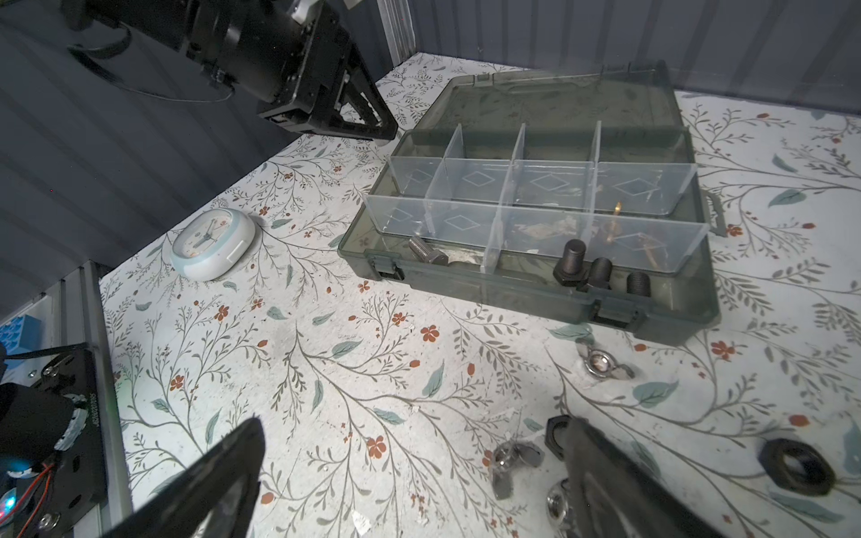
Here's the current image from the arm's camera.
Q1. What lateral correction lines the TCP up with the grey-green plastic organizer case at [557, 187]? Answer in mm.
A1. Right 133 millimeters

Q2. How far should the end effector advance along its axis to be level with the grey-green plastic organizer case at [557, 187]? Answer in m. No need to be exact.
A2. 0.23 meters

